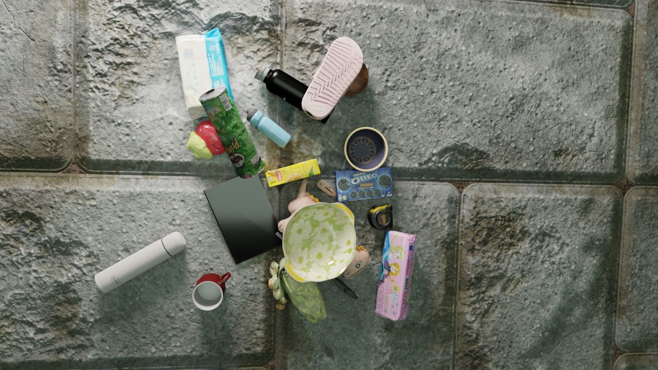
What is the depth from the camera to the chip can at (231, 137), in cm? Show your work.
Opposite edges: (210, 89), (254, 175)
True size across the view ≈ 23.1 cm
Apparent size = √((254 - 210)² + (175 - 89)²) = 97 px
Focal length ≈ 470 px
Distance = focal length × true size / apparent size = 470 × 23.1 / 97 = 111.9 cm
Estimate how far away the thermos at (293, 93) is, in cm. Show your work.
Opposite edges: (257, 70), (331, 114)
True size across the view ≈ 21.7 cm
Apparent size = √((331 - 257)² + (114 - 70)²) = 86 px
Distance = focal length × true size / apparent size = 470 × 21.7 / 86 = 118.6 cm
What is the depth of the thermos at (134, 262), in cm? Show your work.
Opposite edges: (97, 285), (184, 237)
True size across the view ≈ 24.5 cm
Apparent size = √((184 - 97)² + (285 - 237)²) = 99 px
Distance = focal length × true size / apparent size = 470 × 24.5 / 99 = 116.3 cm
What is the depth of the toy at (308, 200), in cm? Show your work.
Opposite edges: (305, 178), (305, 281)
True size across the view ≈ 26.6 cm
Apparent size = 281 - 178 = 103 px
Distance = focal length × true size / apparent size = 470 × 26.6 / 103 = 121.4 cm
